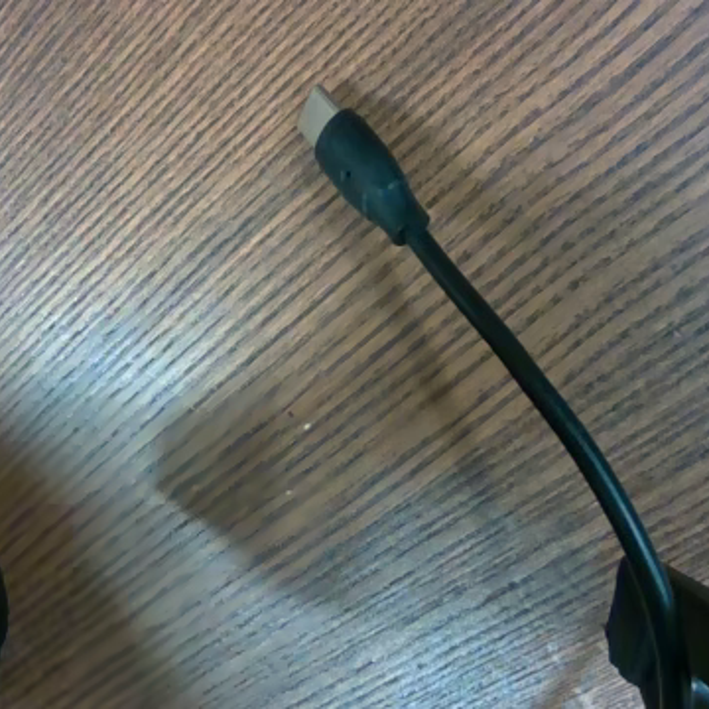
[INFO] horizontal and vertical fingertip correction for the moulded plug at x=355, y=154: Right by 0.5cm; up by 5.9cm
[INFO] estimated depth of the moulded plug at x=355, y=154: 9.4cm
